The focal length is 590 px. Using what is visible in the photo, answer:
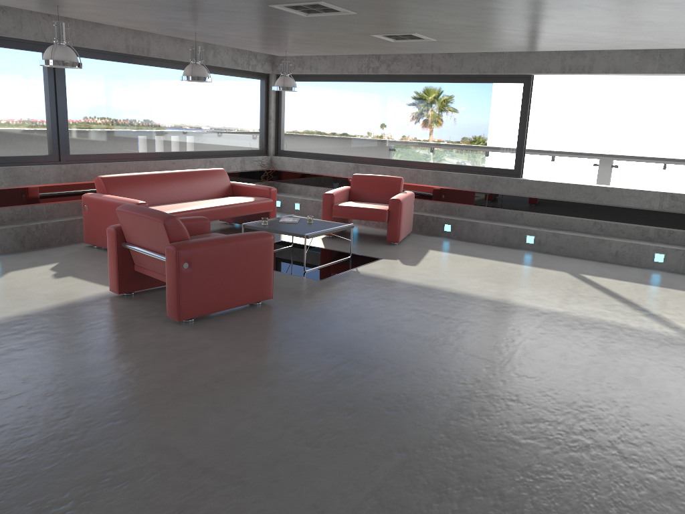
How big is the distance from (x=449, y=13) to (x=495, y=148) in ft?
14.0

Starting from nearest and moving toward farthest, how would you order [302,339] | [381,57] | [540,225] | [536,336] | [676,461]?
[676,461] → [302,339] → [536,336] → [540,225] → [381,57]

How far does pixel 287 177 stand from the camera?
11.1 meters

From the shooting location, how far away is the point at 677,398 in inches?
155

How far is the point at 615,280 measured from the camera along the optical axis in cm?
703

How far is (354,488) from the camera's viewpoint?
9.25 feet

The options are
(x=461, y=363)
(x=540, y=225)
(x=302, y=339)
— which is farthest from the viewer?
(x=540, y=225)

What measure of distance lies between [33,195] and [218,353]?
14.8 ft

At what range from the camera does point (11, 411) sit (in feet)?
11.1

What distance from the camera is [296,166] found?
36.0 ft

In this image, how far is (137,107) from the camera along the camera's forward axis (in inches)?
342

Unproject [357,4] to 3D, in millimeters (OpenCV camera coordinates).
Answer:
(125, -2102, 4937)

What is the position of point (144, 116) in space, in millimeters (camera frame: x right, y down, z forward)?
(-2951, -2095, 8826)

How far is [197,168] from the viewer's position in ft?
31.8

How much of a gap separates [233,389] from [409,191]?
21.7 ft

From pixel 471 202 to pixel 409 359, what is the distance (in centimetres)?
538

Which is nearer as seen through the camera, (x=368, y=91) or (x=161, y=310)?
(x=161, y=310)

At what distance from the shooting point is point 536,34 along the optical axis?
19.9 feet

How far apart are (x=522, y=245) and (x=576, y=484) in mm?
5970

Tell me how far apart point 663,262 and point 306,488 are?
6.56 meters

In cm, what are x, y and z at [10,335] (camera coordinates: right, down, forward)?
(-251, 59, 448)

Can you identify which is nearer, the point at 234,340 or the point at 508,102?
the point at 234,340
